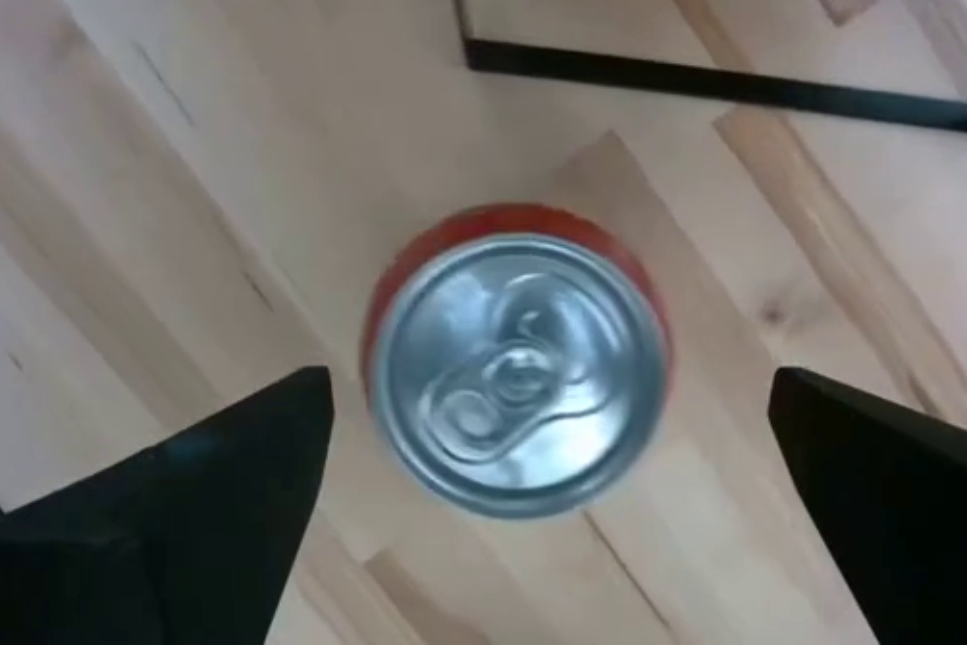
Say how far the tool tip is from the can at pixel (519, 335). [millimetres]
15 mm
